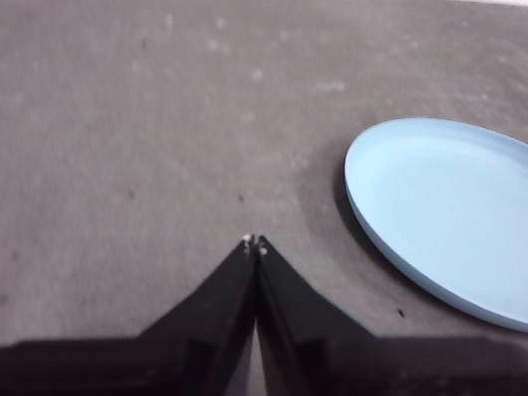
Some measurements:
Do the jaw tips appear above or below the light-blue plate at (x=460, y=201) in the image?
below

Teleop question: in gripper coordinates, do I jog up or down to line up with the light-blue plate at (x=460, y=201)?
down

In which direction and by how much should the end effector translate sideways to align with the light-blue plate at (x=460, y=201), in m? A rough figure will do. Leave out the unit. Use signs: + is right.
+0.16

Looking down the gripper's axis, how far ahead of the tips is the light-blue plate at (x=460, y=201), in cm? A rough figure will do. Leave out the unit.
21

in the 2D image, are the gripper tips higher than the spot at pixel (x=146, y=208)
no

